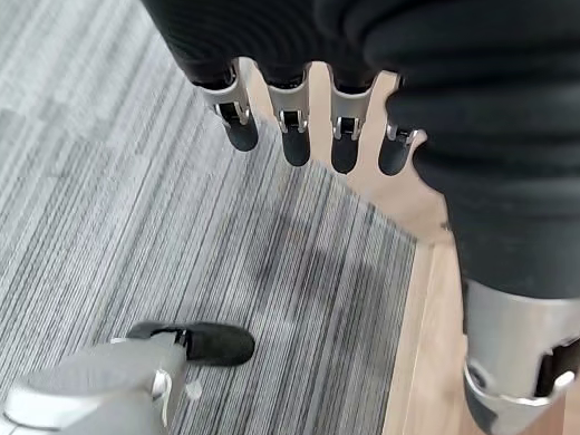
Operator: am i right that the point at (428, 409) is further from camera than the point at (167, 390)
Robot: yes
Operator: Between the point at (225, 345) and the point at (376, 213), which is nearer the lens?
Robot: the point at (225, 345)
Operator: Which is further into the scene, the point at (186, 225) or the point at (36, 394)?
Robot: the point at (186, 225)
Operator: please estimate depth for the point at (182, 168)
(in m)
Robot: approx. 0.599 m
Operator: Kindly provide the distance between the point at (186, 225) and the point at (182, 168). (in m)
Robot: approx. 0.095 m
